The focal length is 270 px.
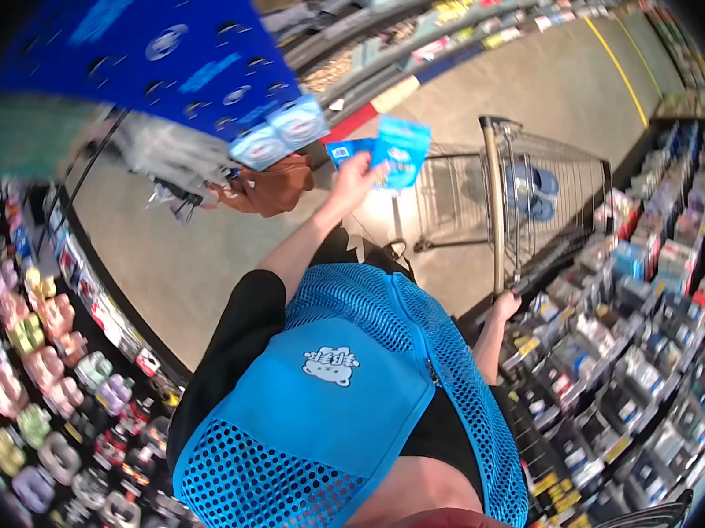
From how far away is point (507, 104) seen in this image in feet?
4.016

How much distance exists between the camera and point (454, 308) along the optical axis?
1.586 meters

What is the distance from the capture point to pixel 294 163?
0.836 meters

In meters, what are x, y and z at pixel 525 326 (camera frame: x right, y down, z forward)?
(0.930, 0.329, 1.207)

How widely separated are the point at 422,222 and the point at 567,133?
1.388m

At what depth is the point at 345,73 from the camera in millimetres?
548

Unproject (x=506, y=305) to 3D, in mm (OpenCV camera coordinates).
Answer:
(360, 94, 557)

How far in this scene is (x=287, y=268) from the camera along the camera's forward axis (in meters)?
0.397

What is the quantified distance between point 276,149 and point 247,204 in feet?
1.281

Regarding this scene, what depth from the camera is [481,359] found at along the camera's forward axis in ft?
1.613

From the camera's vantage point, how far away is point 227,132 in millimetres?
347

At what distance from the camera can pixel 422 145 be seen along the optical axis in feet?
1.322

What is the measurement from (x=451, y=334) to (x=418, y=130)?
32.3 centimetres

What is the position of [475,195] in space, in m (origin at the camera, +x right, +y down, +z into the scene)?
(0.703, -0.395, 1.400)

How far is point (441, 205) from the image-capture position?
143.0 centimetres

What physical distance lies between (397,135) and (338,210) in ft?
0.526

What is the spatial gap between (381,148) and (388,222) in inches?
41.36

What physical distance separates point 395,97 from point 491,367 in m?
1.147
